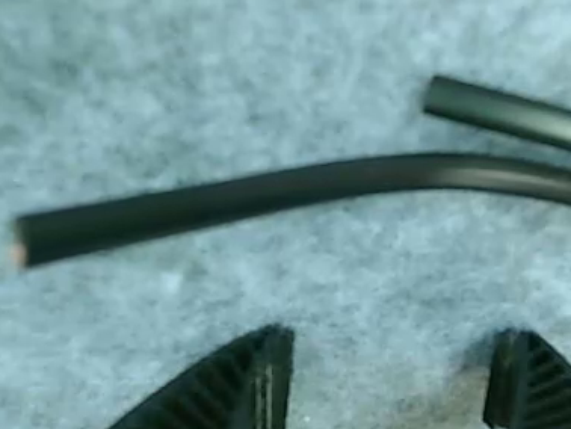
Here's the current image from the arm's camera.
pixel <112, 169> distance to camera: 6.1 inches
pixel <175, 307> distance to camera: 6.7 inches
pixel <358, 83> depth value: 5.6 inches
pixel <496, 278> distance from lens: 6.4 inches
